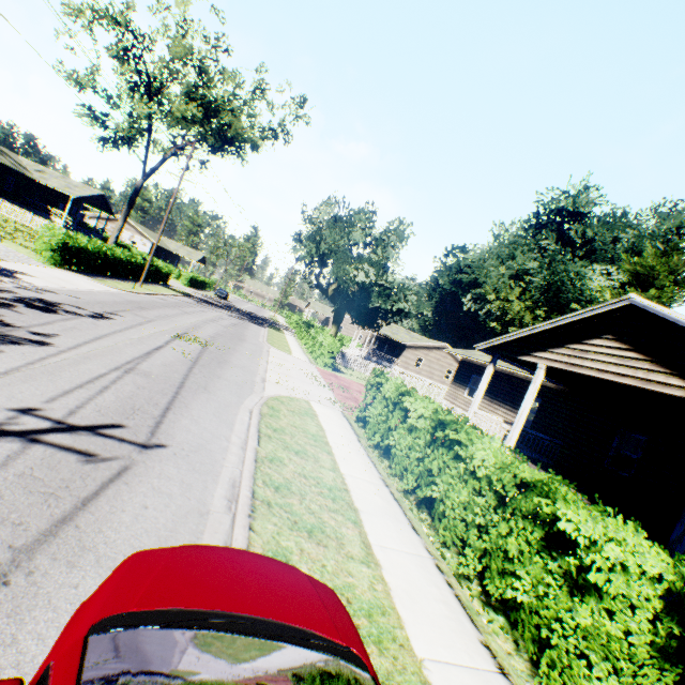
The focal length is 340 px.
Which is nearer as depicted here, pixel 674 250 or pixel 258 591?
pixel 258 591

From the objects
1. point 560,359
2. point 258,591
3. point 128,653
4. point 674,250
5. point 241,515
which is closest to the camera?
point 128,653

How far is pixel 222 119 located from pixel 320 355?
21.3 m

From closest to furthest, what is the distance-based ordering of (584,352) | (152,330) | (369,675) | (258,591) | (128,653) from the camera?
(128,653) < (369,675) < (258,591) < (584,352) < (152,330)

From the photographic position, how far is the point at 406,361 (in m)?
48.2

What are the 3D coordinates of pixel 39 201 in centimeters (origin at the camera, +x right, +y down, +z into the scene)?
(-3945, -1830, 4453)

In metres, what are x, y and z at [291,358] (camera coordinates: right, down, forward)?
(-3.27, 1.00, 22.00)

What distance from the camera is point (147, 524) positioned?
4.05m

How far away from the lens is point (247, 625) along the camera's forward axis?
2113 millimetres

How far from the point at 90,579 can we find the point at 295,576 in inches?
78.0

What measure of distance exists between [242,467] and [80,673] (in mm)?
4987

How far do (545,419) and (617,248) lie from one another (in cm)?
4902

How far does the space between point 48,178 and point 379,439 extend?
55.9m

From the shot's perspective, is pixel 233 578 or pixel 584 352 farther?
pixel 584 352

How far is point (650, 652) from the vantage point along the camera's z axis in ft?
11.8

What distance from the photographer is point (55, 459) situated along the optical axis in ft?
14.7

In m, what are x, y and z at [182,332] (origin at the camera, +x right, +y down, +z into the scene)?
(-7.55, -0.48, 16.16)

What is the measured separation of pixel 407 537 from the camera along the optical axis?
19.5 feet

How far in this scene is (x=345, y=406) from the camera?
14703 mm

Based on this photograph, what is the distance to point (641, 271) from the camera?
3838cm

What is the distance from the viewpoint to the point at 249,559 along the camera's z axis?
2.84 m

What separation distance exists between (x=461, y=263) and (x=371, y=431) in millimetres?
52151

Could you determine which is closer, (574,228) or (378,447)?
(378,447)
